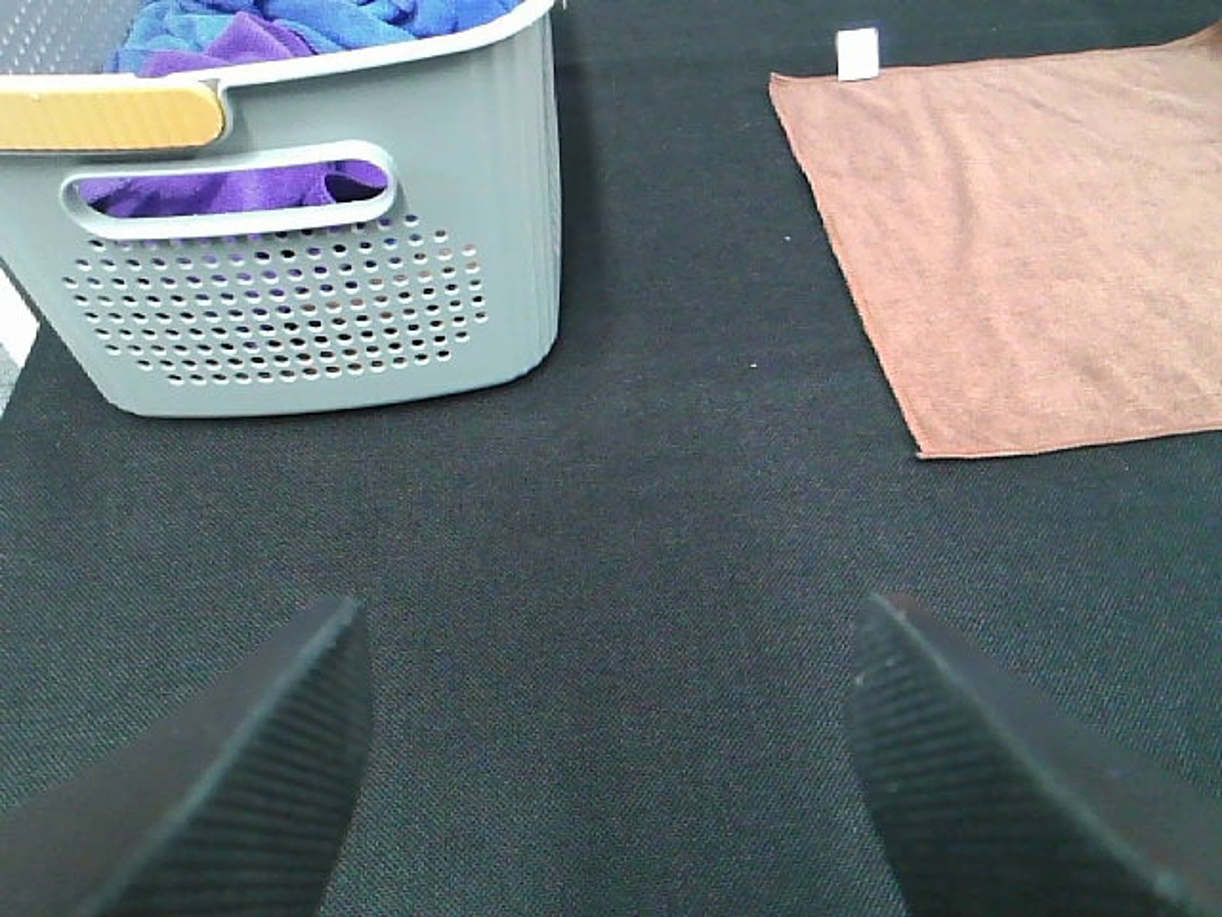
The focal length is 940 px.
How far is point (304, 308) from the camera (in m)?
0.41
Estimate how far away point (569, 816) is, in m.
0.34
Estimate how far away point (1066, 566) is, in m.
0.41
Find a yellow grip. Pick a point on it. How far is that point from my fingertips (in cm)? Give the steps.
Where the fingertips would meet: at (607, 664), depth ≈ 12.1 cm
Yellow grip: at (105, 119), depth ≈ 32.3 cm
Forward = object depth - fingertip depth = 32.3 - 12.1 = 20.2 cm
Right of the fingertips ≈ -17.0 cm
Down from the fingertips ≈ -13.3 cm
Distance = √(forward² + right² + down²) = √(20.2² + (-17.0)² + (-13.3)²) = 29.6 cm
